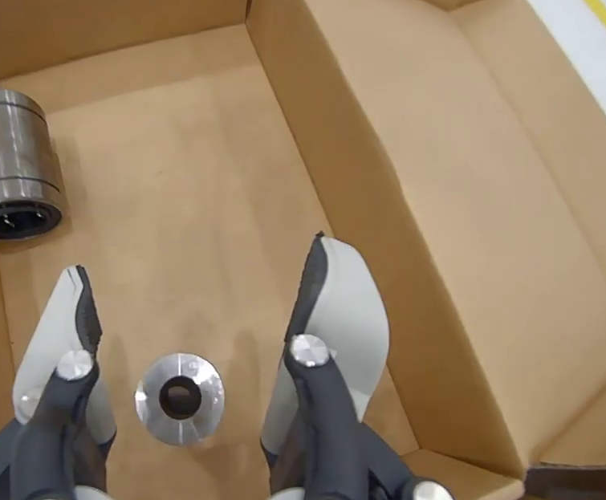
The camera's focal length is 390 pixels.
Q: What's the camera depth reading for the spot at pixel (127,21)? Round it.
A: The camera is 10 in from the spot at pixel (127,21).
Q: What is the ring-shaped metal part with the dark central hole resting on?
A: It is resting on the bottom of the cardboard box.
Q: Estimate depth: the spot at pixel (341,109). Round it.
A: It's 9 in away.
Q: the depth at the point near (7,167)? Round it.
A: I'd say 6 in.
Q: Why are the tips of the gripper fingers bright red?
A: They are not red; they are pale grey and black.
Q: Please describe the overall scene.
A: The view looks down into an open brown cardboard box holding two metal parts, a cylindrical one at the left edge and a round one with a hole in its centre. Two gripper fingers reach in from the bottom, one on either side of the round part.
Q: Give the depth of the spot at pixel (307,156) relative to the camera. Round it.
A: I'd say 10 in.
